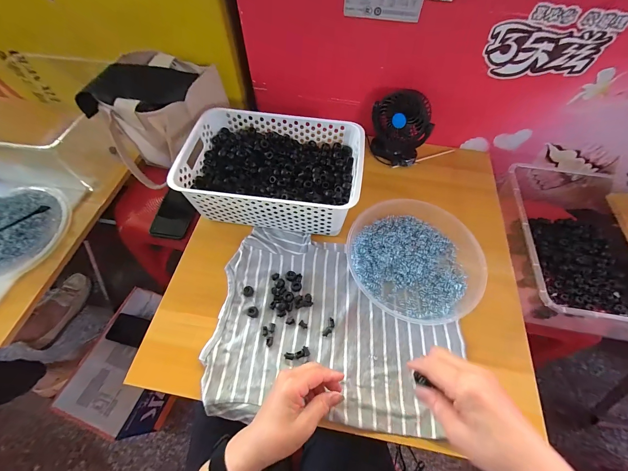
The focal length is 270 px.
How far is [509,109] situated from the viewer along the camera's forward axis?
0.548 metres

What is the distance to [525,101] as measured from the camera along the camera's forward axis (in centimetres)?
53.0

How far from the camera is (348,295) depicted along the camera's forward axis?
453 mm

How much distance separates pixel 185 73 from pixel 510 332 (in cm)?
78.8

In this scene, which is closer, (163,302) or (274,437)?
(274,437)

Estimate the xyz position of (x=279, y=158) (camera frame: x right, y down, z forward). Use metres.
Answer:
(-0.068, -0.154, 0.539)

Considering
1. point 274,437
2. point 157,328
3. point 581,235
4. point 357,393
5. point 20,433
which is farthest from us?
point 20,433

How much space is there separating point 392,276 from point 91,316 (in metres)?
1.023

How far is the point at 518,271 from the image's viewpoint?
57.7cm

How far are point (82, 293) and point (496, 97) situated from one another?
129.6 cm

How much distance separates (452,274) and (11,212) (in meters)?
0.870

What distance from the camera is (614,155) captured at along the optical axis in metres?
0.589

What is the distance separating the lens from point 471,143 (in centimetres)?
63.4

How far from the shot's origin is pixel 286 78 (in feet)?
1.985

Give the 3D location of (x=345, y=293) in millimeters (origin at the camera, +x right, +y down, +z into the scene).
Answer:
(54, 98, 457)

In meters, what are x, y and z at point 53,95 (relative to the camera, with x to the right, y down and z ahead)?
(-0.741, -0.400, 0.766)

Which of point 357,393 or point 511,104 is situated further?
point 511,104

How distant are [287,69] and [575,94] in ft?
1.843

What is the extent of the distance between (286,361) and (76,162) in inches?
22.89

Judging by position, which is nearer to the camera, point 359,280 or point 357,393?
point 357,393

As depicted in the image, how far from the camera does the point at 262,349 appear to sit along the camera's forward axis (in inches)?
16.23

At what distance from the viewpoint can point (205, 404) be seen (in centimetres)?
37.1

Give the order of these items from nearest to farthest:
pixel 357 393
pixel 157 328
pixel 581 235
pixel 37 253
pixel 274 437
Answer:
pixel 274 437
pixel 357 393
pixel 157 328
pixel 37 253
pixel 581 235
